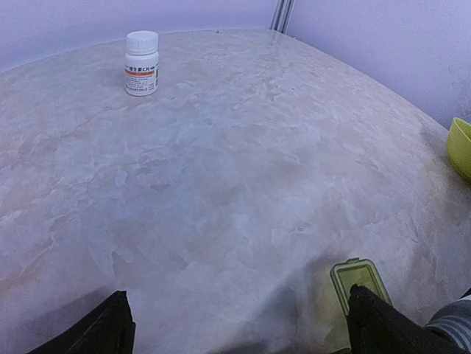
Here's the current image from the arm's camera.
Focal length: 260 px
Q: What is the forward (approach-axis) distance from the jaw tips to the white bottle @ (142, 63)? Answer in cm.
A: 17.1 cm.
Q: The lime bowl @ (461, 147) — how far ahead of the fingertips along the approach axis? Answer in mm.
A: 169 mm.
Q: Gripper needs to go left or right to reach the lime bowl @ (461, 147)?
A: Right.
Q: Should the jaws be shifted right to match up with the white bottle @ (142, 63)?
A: No.
